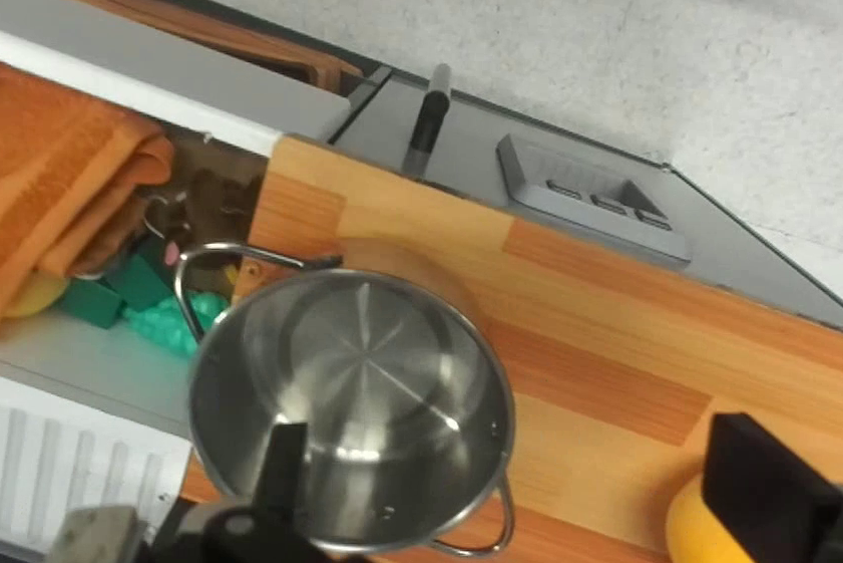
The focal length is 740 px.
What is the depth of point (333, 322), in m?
0.34
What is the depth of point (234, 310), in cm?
30.2
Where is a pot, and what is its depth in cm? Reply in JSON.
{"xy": [367, 367], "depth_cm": 34.9}
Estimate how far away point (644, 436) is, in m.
0.38
